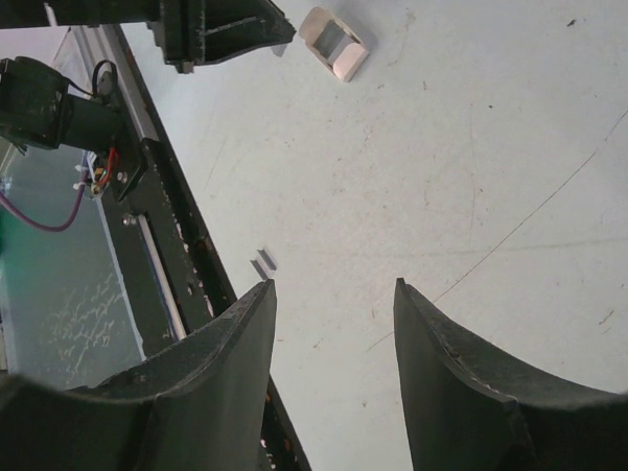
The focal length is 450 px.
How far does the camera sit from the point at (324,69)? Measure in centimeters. 37.9 cm
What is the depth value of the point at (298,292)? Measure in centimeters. 36.7 cm
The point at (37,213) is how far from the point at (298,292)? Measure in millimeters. 600 mm
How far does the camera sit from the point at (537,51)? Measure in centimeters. 26.4 cm
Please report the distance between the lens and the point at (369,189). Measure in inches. 13.1 in
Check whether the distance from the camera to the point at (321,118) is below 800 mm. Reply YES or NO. YES
